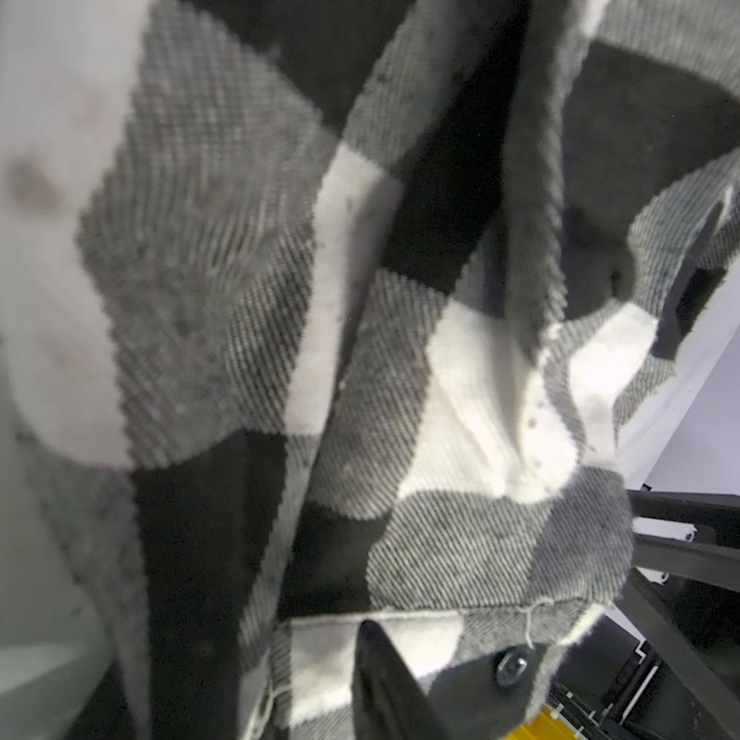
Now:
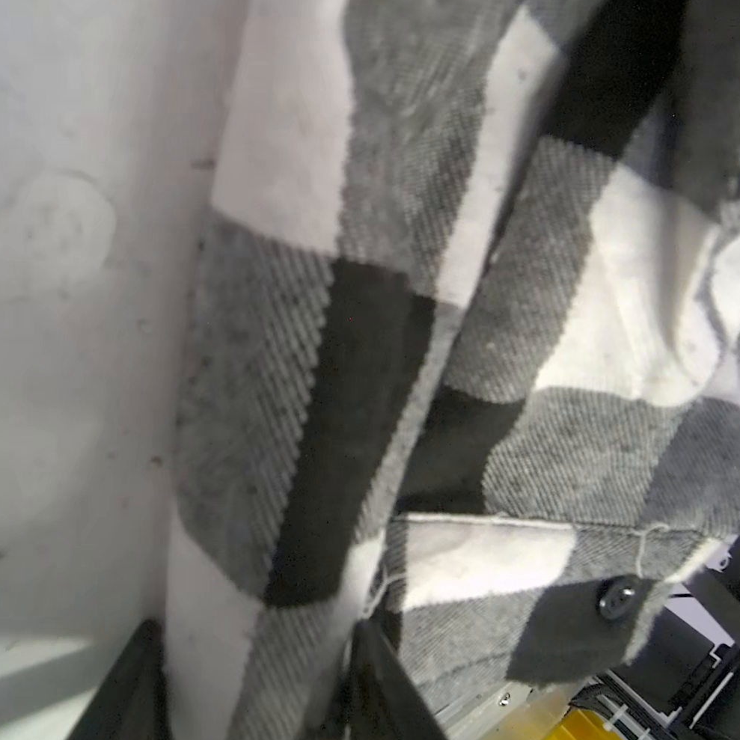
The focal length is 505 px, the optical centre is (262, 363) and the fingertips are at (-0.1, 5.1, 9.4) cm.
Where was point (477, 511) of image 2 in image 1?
[363, 608]
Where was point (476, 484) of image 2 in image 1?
[359, 580]
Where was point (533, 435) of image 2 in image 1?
[409, 530]
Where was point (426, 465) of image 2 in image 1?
[304, 573]
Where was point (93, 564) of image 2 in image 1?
out of view
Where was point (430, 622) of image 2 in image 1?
[322, 732]
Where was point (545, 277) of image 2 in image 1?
[390, 407]
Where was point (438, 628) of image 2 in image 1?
[331, 735]
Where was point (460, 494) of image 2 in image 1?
[344, 591]
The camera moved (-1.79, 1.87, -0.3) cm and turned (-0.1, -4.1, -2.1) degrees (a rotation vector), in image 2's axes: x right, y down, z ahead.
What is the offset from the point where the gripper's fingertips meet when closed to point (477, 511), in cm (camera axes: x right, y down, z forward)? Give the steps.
In image 1: (363, 608)
Lens distortion: small
With the camera's turn undone = (363, 608) rotated by (0.1, 4.1, 2.1) degrees = (392, 615)
Shift in y = 615 - 511 = 104 px
Pixels from centre = 615 - 363 = 252 px
Depth = (focal length * move down - pixels from centre * move ahead) / shift = (505 * 1.87 - 252 * (-0.3)) / 104 = (944.35 - (-75.6)) / 104 = 1019.95 / 104 = 9.8 cm
Right of the camera: about 4.2 cm
Down from the camera: about 2.7 cm
From the fingertips = (right, down, depth) - fingertips = (4.2, 2.7, 9.8) - (-0.1, 5.1, 9.4) = (4.3, -2.4, 0.4) cm
Between the fingers? no
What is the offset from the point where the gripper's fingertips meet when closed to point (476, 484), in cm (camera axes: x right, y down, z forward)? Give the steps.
In image 1: (359, 580)
Lens distortion: small
With the camera's turn undone = (359, 580) rotated by (0.1, 4.1, 2.1) degrees = (389, 587)
Shift in y = 587 - 484 = 103 px
Pixels from centre = 587 - 363 = 224 px
Depth = (focal length * move down - pixels from centre * move ahead) / shift = (505 * 1.87 - 224 * (-0.3)) / 103 = (944.35 - (-67.2)) / 103 = 1011.55 / 103 = 9.8 cm
Right of the camera: about 4.2 cm
Down from the camera: about 2.2 cm
From the fingertips = (right, down, depth) - fingertips = (4.2, 2.2, 9.8) - (-0.1, 5.1, 9.4) = (4.3, -2.9, 0.4) cm
Between the fingers? no
